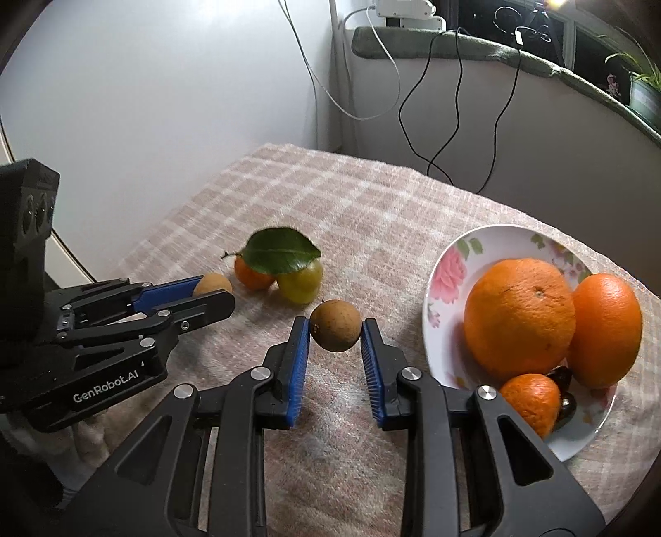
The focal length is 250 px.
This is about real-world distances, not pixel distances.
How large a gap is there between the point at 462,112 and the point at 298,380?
52.3 centimetres

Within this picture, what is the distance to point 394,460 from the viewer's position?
0.10m

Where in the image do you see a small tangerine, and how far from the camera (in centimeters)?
(530, 400), 7.0 centimeters

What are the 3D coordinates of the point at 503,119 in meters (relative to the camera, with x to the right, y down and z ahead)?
(0.330, -0.271, 0.351)

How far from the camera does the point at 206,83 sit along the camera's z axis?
263mm

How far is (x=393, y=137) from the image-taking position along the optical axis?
1.706 ft

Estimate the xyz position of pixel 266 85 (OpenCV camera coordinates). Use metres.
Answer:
(-0.113, -0.303, 0.354)

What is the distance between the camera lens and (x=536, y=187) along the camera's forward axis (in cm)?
39.9

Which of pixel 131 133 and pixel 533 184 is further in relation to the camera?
pixel 533 184

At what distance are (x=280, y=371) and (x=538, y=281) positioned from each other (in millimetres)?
129

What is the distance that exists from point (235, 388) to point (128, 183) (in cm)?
31.2

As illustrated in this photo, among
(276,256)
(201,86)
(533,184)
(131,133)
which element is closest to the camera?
(276,256)

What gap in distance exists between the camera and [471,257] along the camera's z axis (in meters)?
0.16

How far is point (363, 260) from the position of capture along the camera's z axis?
0.668 ft

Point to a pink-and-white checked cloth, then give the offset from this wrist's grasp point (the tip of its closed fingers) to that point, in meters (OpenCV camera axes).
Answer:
(372, 206), offset (0.038, -0.091, 0.118)

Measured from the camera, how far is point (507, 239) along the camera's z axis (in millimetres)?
167

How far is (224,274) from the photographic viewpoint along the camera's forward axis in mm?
206

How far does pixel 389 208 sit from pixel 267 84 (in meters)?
0.32

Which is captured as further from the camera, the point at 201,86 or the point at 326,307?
the point at 201,86

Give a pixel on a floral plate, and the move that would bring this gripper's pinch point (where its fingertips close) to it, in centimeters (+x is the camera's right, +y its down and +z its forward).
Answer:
(450, 269), offset (7.6, -3.1, 2.5)
